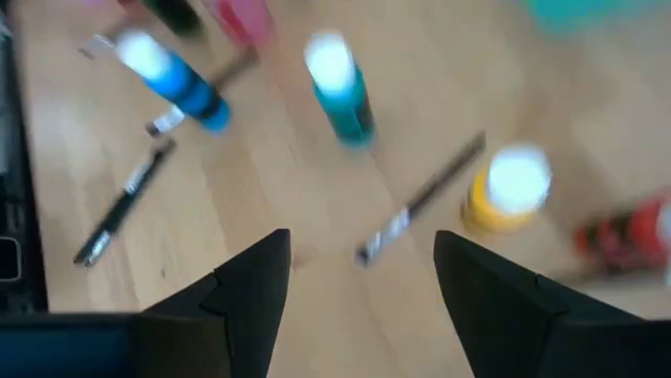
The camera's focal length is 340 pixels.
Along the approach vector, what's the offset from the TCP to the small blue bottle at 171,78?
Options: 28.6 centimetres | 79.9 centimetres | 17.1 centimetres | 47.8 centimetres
17.1 centimetres
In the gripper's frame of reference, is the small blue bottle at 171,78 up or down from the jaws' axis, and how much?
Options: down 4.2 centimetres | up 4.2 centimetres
up 4.2 centimetres
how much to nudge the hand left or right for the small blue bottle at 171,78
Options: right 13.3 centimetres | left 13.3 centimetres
left 13.3 centimetres
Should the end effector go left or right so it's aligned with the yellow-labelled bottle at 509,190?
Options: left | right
right
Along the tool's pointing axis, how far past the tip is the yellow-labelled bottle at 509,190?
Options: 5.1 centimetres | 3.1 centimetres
5.1 centimetres
